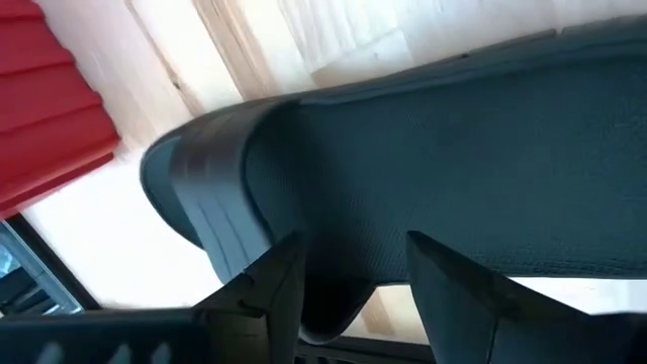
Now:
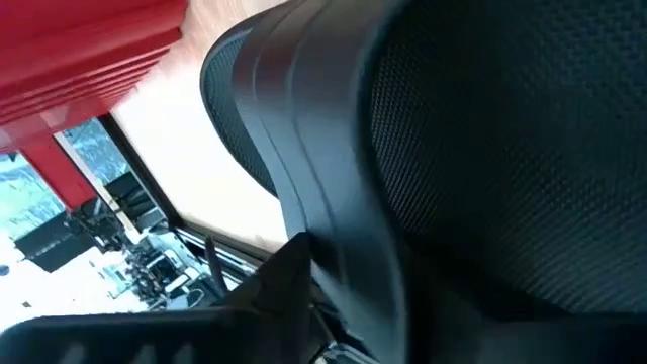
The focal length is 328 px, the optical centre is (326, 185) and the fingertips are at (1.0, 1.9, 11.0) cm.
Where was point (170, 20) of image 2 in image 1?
[104, 150]
